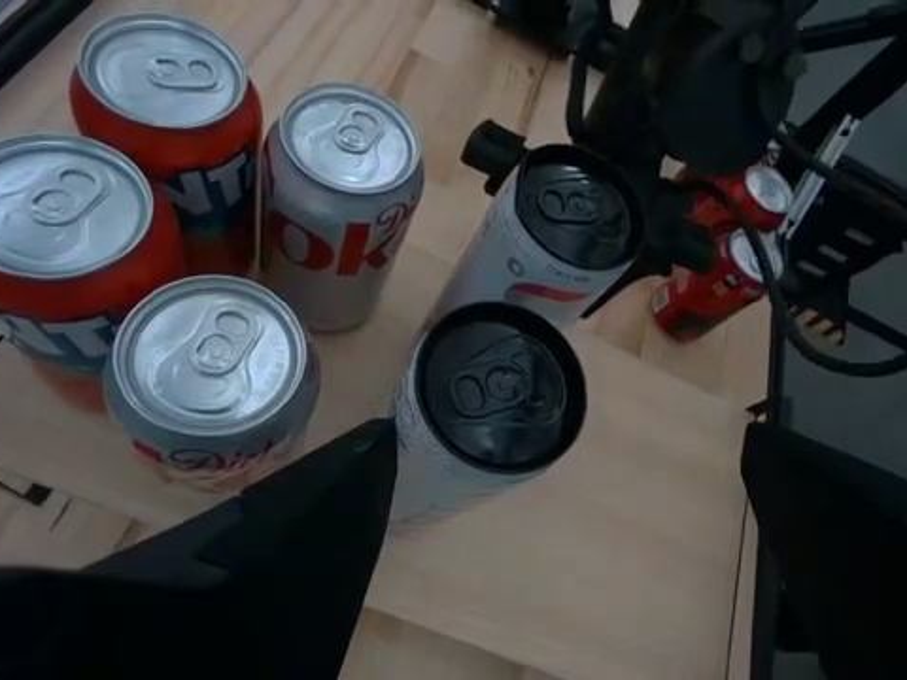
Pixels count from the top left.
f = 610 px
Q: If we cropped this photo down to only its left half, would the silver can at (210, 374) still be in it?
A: Yes
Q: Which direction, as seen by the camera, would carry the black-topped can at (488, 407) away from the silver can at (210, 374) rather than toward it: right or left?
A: Right
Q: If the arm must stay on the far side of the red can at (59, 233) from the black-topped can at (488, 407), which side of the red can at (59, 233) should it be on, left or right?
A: Left
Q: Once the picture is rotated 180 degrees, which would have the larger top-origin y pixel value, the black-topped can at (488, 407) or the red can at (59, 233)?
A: The red can
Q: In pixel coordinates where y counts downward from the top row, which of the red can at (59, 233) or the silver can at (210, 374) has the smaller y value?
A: The red can
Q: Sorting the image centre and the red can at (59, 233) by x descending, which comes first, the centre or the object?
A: The centre
